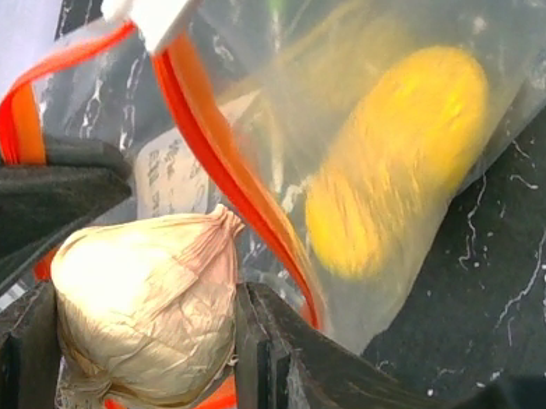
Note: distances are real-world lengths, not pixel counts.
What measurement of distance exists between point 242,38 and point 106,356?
34.9 cm

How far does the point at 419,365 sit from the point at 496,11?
187 mm

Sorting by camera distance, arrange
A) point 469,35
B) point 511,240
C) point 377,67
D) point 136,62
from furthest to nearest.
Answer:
point 136,62
point 377,67
point 469,35
point 511,240

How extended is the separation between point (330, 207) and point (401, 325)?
0.09 metres

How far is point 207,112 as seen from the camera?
0.11m

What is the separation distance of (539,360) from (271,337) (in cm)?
23.8

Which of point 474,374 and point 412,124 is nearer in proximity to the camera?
point 412,124

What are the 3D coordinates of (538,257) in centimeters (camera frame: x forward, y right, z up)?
(30.5, 12.3, -2.5)

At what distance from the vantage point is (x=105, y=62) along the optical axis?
0.55 metres

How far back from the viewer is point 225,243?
138 millimetres

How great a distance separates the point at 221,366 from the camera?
133 mm

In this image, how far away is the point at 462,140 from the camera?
0.29 metres

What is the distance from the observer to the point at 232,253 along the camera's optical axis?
0.14 meters

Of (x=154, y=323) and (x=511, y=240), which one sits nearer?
(x=154, y=323)

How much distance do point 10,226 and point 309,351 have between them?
10.2cm

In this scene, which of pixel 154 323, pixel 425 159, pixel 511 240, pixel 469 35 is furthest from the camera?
pixel 469 35

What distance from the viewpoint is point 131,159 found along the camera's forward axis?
17.0 centimetres

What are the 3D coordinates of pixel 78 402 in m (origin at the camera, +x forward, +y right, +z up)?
(0.132, -0.044, -0.045)

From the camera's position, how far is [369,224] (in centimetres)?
28.8

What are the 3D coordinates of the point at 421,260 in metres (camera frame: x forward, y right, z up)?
(0.330, 0.076, -0.030)

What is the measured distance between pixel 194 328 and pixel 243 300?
0.040ft

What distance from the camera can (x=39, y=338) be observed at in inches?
4.44

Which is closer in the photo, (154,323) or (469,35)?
(154,323)
